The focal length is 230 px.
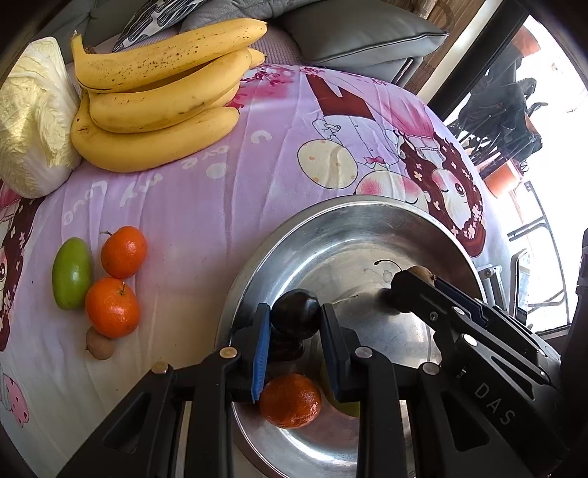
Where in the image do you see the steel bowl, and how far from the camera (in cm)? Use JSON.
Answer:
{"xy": [367, 214], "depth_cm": 15.9}

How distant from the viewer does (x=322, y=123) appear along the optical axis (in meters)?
0.220

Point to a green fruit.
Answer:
(71, 273)

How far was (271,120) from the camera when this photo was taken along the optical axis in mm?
206

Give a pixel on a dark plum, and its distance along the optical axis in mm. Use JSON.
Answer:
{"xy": [295, 313], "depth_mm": 112}

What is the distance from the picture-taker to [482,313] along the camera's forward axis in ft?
0.325

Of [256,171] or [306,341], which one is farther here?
[256,171]

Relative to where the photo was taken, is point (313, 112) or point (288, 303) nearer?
point (288, 303)

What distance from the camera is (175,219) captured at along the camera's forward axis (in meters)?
0.150

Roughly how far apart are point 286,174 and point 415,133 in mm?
230

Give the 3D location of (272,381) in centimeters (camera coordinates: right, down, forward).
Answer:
(-1.2, 7.5, 11.6)

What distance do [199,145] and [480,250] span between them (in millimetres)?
342

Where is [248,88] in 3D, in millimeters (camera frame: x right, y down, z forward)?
(-55, -207, 224)

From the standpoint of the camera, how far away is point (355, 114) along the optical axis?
24.2 cm

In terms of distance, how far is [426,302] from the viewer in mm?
102

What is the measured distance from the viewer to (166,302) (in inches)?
5.17

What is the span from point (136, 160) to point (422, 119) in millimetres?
398

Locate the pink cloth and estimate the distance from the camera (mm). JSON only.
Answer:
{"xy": [220, 206], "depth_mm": 160}

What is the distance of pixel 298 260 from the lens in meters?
0.151

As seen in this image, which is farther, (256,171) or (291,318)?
(256,171)

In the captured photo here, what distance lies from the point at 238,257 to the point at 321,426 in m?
0.136
